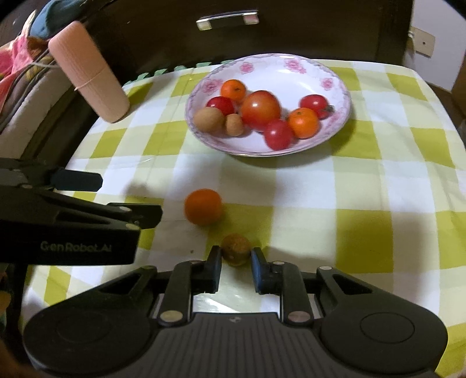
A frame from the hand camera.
Input: For my lab report, what is the width of the loose orange at [203, 206]?
Output: The loose orange at [203, 206] has a width of 0.036 m.
Input: Please compute the straight-line distance between the small brown fruit at [236, 249] and the loose orange at [203, 206].
Output: The estimated distance from the loose orange at [203, 206] to the small brown fruit at [236, 249] is 0.056 m.
Input: Compute the depth of the large tomato at [261, 110] in camera coordinates.
Output: The estimated depth of the large tomato at [261, 110] from the camera is 0.194 m.
Input: Estimate depth: the pink ribbed cylinder at [90, 73].
Output: The range from the camera to the pink ribbed cylinder at [90, 73] is 0.216 m.
